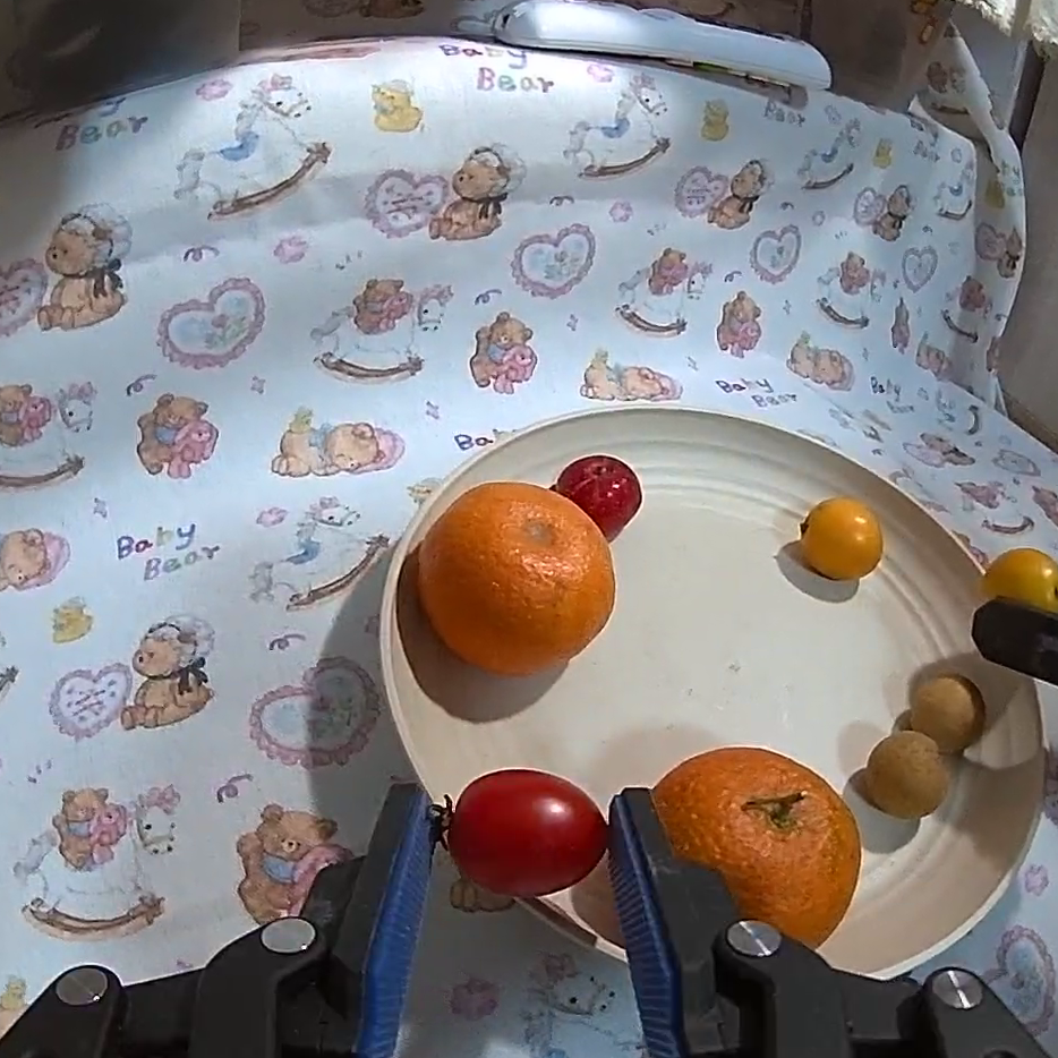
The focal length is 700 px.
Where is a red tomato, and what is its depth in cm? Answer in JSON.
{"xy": [525, 834], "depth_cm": 11.4}
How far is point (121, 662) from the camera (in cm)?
18.7
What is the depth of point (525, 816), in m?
0.115
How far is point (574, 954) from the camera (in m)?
0.146
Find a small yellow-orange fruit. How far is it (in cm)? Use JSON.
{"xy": [842, 539], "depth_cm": 20.5}
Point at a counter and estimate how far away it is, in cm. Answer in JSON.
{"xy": [245, 347], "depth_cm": 20.8}
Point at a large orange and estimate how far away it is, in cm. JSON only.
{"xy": [517, 579], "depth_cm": 16.1}
